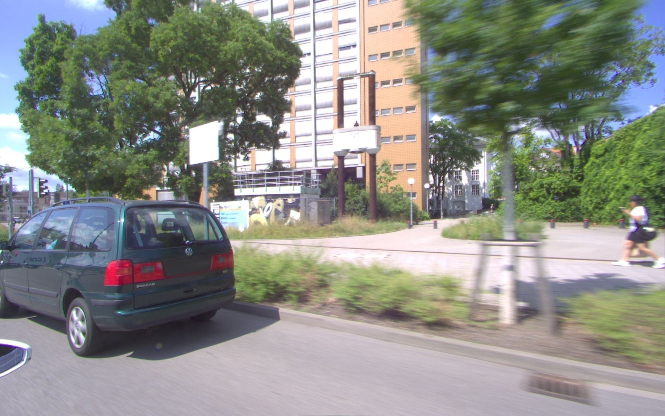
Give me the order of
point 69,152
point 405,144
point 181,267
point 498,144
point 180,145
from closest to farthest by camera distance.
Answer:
point 181,267 → point 498,144 → point 69,152 → point 180,145 → point 405,144

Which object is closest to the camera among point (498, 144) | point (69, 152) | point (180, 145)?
point (498, 144)

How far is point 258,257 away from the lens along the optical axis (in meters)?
6.65

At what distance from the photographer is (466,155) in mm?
66870

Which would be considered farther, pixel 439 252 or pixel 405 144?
pixel 405 144

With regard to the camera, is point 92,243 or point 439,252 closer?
point 92,243

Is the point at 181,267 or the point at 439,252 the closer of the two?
the point at 181,267

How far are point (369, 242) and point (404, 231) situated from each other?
6.44 metres

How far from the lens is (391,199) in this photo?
31.7 m

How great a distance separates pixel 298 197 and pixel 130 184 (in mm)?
12286

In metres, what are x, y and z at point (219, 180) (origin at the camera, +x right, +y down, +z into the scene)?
(-7.95, -2.26, 23.85)

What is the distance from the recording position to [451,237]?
14980mm

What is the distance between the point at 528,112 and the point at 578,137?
0.57m

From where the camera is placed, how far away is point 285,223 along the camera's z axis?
18.9 meters

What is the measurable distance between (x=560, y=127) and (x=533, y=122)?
395mm

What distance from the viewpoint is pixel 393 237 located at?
639 inches

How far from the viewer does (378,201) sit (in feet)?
92.3

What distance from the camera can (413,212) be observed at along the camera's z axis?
100 ft

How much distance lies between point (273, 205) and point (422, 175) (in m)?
29.8

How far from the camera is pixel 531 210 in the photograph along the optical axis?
32.0m

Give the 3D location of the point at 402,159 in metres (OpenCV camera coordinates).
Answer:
(9.21, -6.97, 44.74)

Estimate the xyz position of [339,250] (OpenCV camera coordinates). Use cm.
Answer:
(24, 123, 1187)

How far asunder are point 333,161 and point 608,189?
107 feet
